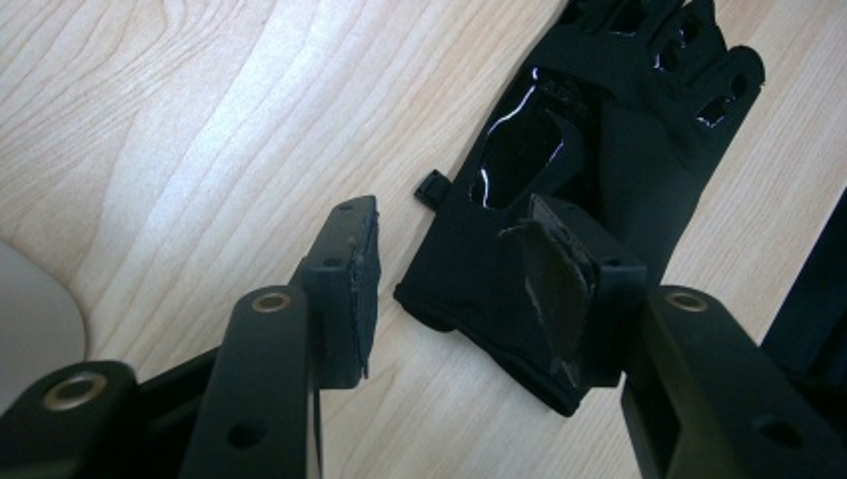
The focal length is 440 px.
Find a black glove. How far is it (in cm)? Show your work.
Position in the image: (610, 128)
Edge pixels: (494, 114), (678, 235)
Size in pixels = √((678 - 494)² + (235 - 114)²) = 220 px
Actual size ≈ 8.9 cm
Depth = focal length × actual size / size in pixels = 440 × 8.9 / 220 = 17.8 cm
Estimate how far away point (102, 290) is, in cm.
14.9
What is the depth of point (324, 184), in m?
0.168
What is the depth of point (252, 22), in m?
0.172
